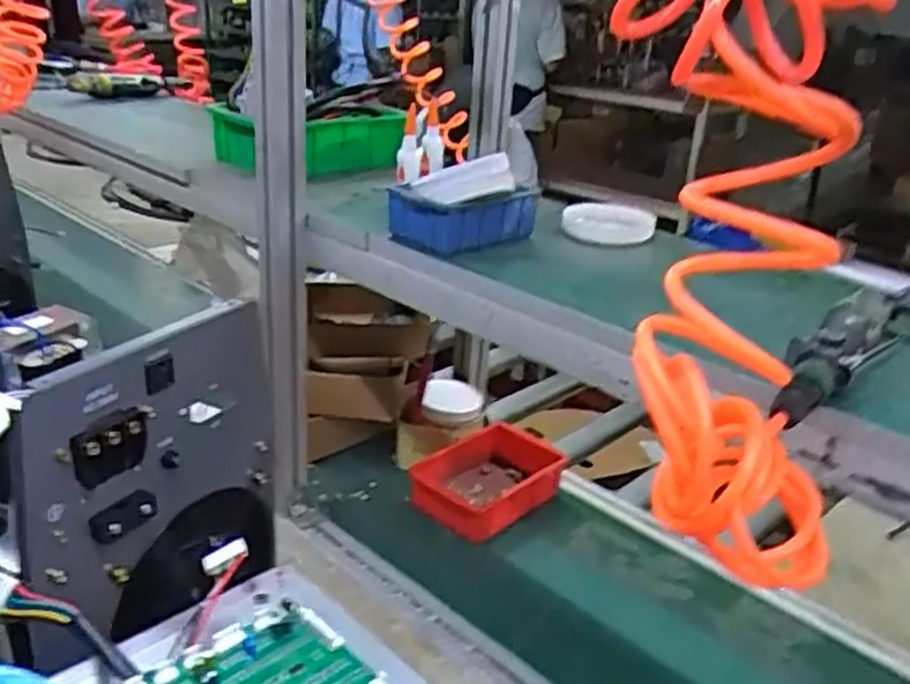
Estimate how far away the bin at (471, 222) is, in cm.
89.6
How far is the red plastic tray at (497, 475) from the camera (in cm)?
115.0
